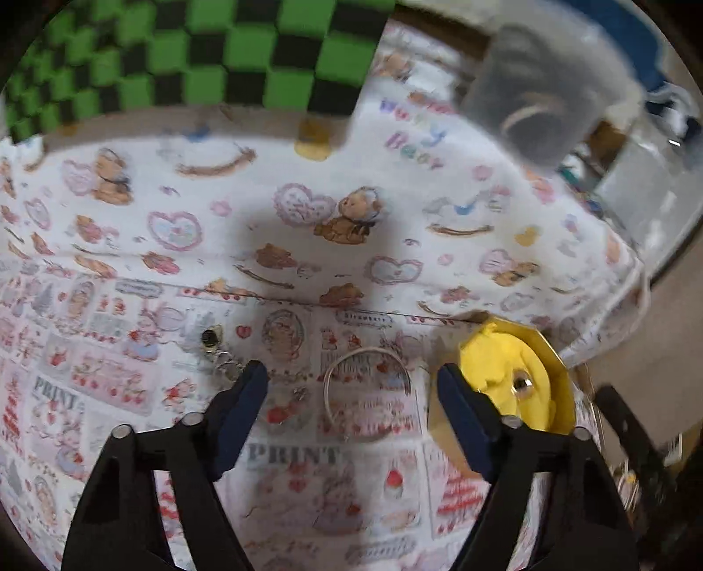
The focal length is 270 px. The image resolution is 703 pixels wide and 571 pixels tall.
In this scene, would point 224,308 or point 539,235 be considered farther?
point 224,308

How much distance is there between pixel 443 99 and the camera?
13.5 centimetres

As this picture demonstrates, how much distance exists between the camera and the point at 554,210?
11.9 centimetres

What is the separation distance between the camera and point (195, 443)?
0.197 ft

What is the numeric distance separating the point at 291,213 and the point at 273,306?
0.079m

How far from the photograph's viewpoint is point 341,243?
14.4 cm

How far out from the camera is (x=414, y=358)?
19.4 cm

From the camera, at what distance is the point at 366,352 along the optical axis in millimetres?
184

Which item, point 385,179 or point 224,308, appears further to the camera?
point 224,308

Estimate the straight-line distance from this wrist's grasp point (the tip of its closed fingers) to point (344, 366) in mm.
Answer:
46

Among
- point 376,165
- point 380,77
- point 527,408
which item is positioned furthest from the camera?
point 527,408

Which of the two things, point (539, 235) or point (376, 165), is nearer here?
point (376, 165)

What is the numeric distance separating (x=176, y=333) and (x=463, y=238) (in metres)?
0.190

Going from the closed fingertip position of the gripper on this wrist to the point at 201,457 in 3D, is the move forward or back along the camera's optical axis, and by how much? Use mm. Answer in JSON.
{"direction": "back", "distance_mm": 74}

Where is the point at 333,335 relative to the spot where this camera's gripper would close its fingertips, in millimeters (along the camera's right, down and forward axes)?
(-11, -5, 53)

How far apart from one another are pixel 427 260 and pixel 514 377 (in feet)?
0.411

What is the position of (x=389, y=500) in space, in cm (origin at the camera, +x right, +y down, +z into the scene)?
(2.4, 12.6, 12.7)

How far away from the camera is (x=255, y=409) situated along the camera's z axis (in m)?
0.091

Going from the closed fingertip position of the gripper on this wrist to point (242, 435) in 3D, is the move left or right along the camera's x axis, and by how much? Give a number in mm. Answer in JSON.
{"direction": "left", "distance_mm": 37}

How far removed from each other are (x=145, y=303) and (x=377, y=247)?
6.46 inches

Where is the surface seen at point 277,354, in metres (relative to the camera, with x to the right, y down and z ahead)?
(-0.047, 0.039, 0.167)

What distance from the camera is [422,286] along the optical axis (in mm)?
183

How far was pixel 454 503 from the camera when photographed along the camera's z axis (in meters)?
0.132

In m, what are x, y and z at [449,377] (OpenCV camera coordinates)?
(0.039, 0.033, 0.098)

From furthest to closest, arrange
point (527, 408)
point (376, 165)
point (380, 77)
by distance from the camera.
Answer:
point (527, 408) → point (380, 77) → point (376, 165)

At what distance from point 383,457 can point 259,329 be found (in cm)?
11.5

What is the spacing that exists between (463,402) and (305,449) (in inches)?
3.92
